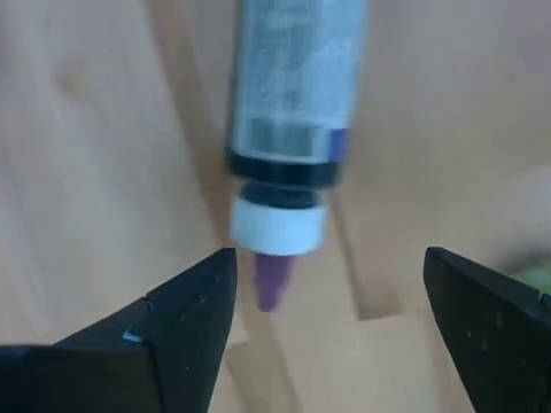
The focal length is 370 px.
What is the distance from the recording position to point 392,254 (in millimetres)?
133

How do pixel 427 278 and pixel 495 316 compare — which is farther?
pixel 427 278

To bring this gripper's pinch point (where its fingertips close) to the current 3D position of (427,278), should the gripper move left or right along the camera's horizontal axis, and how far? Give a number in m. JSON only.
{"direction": "right", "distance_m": 0.024}

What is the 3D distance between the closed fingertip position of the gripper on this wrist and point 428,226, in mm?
42

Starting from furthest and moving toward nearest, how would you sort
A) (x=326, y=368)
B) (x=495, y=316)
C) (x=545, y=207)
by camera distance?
(x=326, y=368) → (x=545, y=207) → (x=495, y=316)

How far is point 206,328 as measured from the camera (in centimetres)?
8.2

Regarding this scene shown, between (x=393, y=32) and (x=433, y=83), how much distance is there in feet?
0.067

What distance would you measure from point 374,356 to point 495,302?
0.085 m

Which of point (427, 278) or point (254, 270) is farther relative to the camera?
point (254, 270)

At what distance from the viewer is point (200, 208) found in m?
0.138

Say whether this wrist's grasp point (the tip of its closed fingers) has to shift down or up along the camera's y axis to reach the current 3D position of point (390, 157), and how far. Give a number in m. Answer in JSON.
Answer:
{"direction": "up", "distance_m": 0.035}

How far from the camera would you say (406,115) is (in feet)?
0.393

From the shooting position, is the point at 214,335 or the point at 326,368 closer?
the point at 214,335

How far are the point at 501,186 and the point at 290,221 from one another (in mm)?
76

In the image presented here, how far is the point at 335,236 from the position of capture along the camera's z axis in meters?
0.134

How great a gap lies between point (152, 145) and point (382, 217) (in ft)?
0.278

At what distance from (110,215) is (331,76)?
0.098 meters

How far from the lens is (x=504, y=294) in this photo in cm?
7.1

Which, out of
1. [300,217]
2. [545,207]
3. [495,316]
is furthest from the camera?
[545,207]

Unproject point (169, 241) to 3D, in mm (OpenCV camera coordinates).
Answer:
(-39, 13, 143)

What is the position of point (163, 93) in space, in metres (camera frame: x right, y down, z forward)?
(-0.037, -0.038, 0.128)

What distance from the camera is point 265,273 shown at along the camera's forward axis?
0.408 ft

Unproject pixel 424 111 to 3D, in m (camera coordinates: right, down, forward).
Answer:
(0.049, -0.031, 0.119)

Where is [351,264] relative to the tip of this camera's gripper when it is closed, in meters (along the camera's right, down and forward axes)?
(0.009, 0.003, 0.028)

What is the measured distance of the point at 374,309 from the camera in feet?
0.459

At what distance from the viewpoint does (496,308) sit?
0.070 meters

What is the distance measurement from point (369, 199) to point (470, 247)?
0.041 meters
